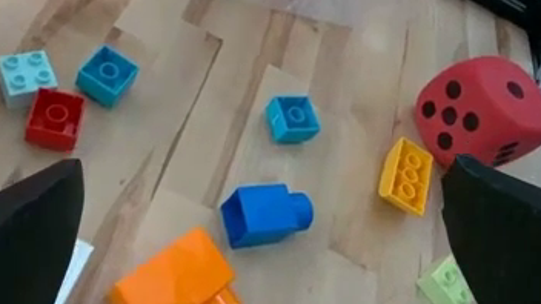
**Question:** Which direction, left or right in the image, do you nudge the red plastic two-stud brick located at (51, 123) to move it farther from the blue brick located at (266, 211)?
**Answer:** left

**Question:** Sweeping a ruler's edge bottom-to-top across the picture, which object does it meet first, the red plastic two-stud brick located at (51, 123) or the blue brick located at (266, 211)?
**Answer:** the blue brick

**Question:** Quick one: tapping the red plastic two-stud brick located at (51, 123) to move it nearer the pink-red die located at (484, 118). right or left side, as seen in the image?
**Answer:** left

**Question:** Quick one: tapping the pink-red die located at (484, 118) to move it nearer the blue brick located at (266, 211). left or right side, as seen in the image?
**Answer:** right

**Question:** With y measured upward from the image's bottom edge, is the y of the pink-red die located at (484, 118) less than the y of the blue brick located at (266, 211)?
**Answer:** no

